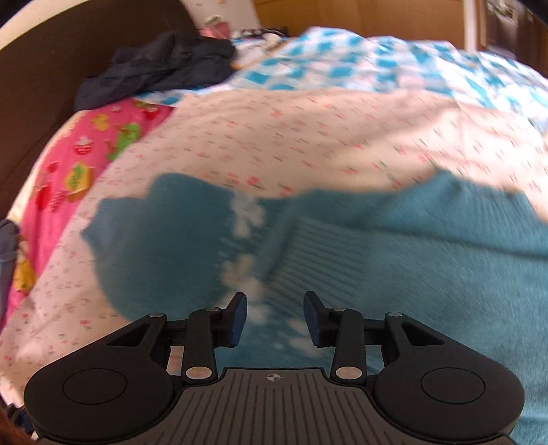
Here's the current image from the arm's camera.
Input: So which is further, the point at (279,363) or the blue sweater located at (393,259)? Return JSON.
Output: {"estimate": "blue sweater located at (393,259)"}
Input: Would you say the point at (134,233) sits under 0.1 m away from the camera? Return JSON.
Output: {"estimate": false}
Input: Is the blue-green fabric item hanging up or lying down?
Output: It is lying down on a light-coloured patterned surface.
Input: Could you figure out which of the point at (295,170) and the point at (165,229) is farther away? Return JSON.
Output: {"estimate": "point at (295,170)"}
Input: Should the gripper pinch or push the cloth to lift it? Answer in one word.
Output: Pinch
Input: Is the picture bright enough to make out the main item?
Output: Yes, the scene is well lit and the main item is easy to make out.
